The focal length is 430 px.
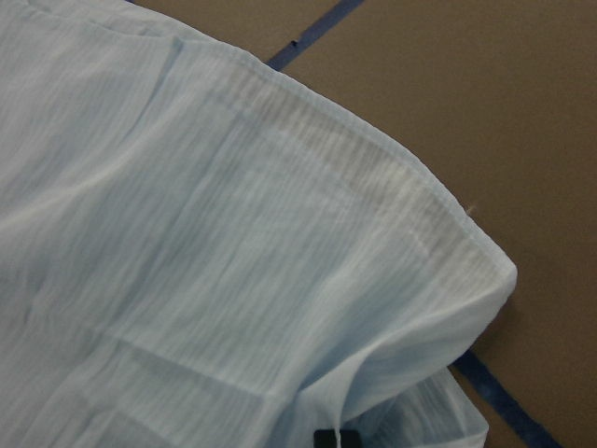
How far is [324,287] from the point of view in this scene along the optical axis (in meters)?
0.189

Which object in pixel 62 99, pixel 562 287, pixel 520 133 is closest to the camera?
pixel 562 287

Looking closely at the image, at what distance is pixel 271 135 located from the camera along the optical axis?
21.4 cm

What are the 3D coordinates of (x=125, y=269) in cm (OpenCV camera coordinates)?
(-8.1, 2.2, 20.0)

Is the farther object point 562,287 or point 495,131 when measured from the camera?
point 495,131

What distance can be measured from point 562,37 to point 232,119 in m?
0.166

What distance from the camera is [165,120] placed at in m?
0.222

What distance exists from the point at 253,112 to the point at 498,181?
4.75 inches

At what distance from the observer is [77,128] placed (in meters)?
0.239

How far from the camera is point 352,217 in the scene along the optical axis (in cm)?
19.6

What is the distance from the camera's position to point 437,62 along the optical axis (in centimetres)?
21.6

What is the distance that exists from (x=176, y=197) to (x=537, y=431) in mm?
180

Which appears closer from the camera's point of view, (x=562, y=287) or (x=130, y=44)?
(x=562, y=287)

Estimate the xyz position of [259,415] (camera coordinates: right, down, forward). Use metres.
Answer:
(-0.016, 0.079, 0.175)

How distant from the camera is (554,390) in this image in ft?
0.537

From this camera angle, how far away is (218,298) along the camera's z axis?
7.65 inches

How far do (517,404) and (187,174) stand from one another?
174mm

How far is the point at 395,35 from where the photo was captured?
0.225 meters

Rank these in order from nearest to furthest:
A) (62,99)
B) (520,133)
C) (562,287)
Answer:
(562,287) → (520,133) → (62,99)

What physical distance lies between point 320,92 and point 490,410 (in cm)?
16.2

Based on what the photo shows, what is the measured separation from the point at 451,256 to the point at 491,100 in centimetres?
8.0

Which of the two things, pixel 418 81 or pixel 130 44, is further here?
pixel 130 44

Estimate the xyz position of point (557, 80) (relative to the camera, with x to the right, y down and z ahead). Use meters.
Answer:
(0.121, -0.067, 0.202)
